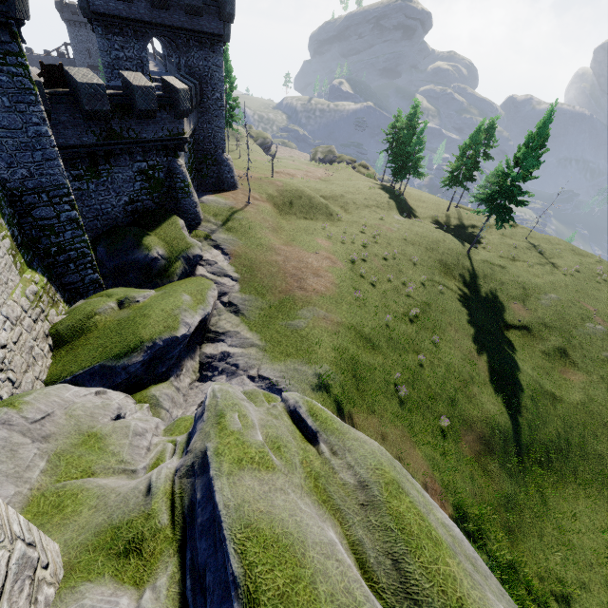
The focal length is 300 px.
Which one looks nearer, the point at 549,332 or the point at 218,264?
the point at 218,264

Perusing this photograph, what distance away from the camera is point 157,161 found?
73.7 ft

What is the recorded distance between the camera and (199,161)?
104 ft

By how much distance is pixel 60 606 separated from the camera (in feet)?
11.1

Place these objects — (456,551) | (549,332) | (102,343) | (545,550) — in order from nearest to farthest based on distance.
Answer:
(456,551) < (102,343) < (545,550) < (549,332)

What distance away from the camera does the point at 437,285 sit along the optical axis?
30359 millimetres

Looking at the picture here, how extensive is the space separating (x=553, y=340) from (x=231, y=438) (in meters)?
33.8

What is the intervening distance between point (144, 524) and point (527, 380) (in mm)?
28493

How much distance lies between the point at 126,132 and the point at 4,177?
9.11 metres

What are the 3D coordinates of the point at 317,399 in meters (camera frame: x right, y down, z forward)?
(0.64, 4.45, 14.16)

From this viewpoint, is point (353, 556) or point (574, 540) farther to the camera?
point (574, 540)

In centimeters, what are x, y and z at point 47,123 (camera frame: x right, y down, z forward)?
(-1090, -767, 1289)

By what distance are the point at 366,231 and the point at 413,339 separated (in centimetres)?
1608

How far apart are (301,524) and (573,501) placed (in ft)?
83.6

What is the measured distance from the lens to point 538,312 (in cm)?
3078

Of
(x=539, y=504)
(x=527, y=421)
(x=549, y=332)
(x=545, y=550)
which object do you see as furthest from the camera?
(x=549, y=332)

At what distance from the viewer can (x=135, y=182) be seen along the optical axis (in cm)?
2189

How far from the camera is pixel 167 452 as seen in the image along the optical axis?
7.82 meters

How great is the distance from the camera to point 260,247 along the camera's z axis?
2530 cm

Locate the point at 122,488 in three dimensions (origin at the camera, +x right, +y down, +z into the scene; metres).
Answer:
(-3.30, 3.35, 5.52)

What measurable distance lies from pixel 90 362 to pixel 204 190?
24.8m

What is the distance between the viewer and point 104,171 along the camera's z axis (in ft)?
65.6

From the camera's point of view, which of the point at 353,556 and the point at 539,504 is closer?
the point at 353,556
